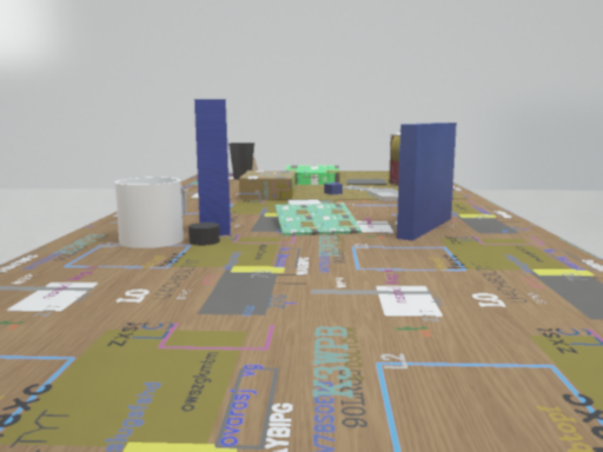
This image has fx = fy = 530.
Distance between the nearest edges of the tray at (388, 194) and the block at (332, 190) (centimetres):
5.7 centimeters
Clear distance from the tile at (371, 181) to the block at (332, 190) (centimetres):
14.4 centimeters
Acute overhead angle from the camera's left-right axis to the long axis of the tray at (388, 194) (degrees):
79°
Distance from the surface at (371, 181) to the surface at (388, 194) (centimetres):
23.1 centimeters
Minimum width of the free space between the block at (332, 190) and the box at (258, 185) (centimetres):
6.9 centimeters
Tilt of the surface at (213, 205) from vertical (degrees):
0°
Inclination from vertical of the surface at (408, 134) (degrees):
0°
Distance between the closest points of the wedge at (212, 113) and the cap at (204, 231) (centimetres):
2.0 centimeters
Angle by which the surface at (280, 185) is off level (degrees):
90°
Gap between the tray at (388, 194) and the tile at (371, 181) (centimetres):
14.5 centimeters
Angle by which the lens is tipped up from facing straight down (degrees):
78°
